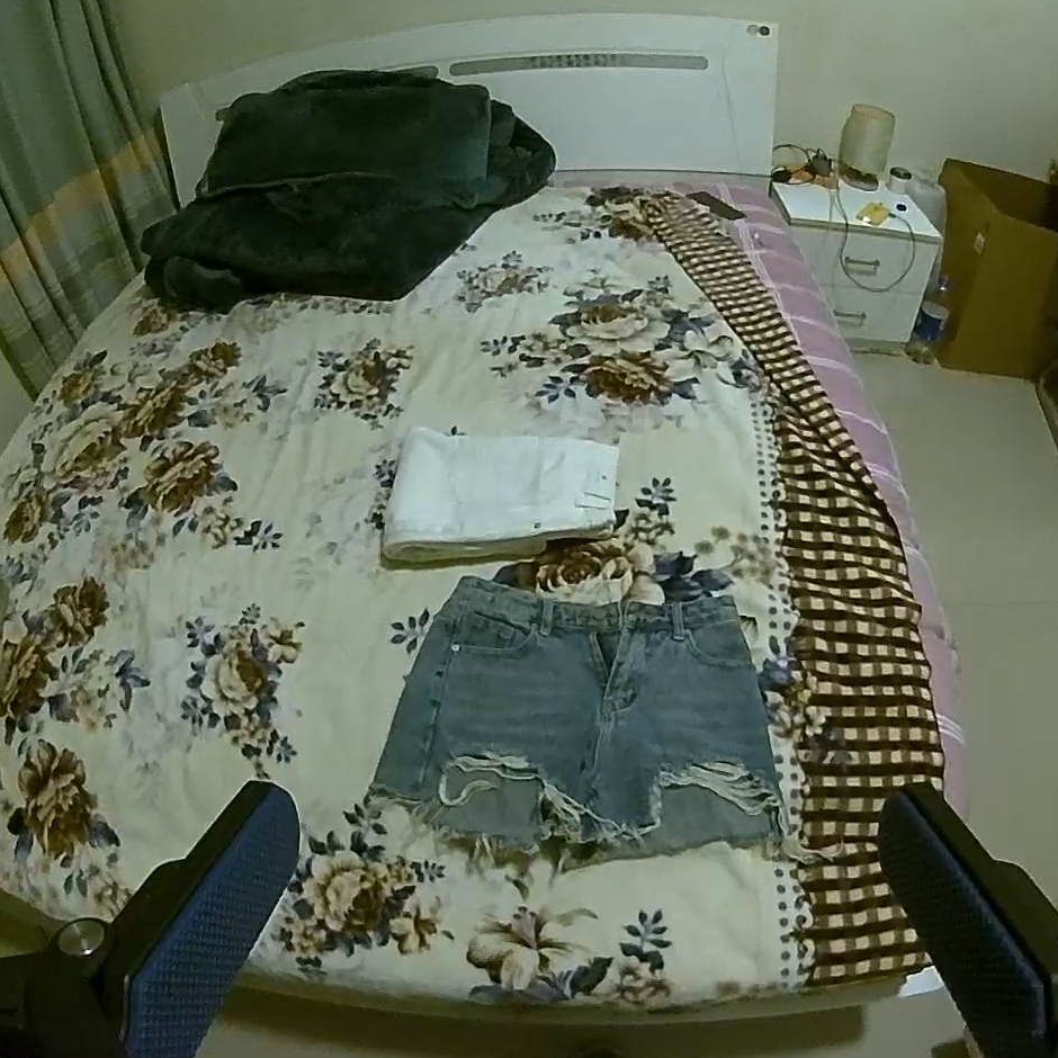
Figure out the length of the shorts. Round it. Reply in plain English.

The estimate for the length of the shorts is 19 inches.

the floral bedspread vs the dark green blanket, which is further away
Reply in plain English.

Looking at the floral bedspread and the dark green blanket, the one further back is the dark green blanket.

Range to the shorts? Round it. Reply in plain English.

Seen from the camera, the shorts lies at a depth of 34 inches.

